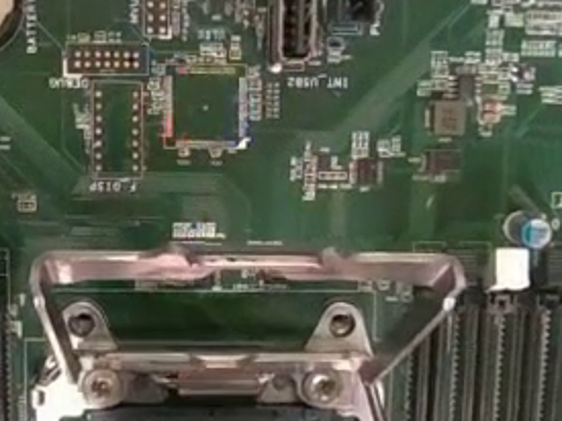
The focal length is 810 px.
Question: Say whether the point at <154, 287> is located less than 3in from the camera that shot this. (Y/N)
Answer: N

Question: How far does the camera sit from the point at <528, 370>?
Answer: 182mm

